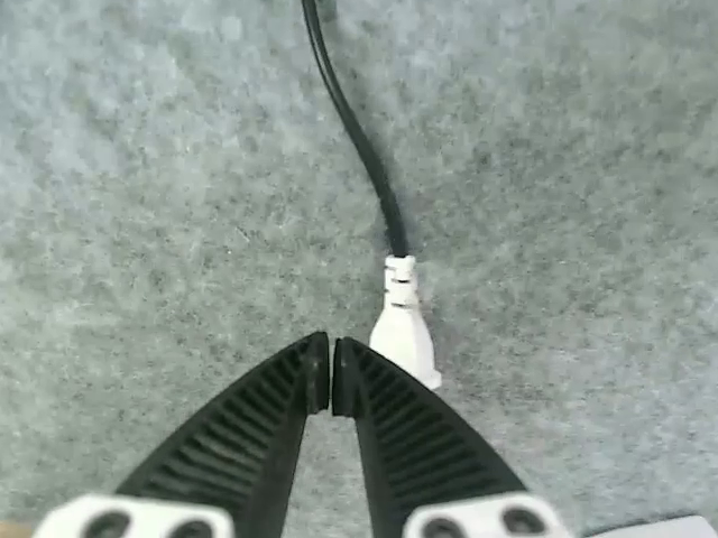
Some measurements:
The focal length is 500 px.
Tell me the distance from the viewpoint to the small white two-prong plug @ 404,337. Use centimeters.
=> around 15.4cm
Identify whichever of point 310,448 and point 537,522 lies farther from the camera.
=> point 310,448
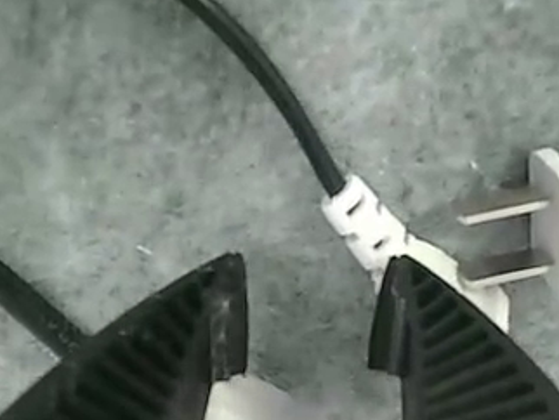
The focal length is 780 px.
Tell me the distance from the viewpoint to point 518,77. Use centimeters.
=> around 12.7cm
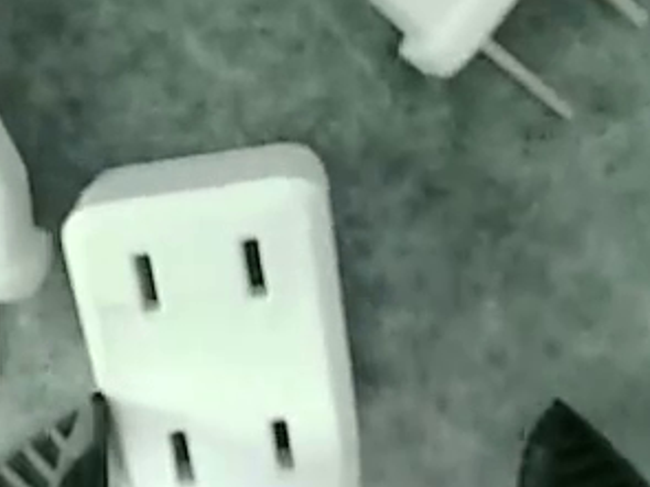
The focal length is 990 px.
Tell me the distance from the viewpoint to the white double outlet socket @ 214,353. Use centimeters.
=> around 11.4cm
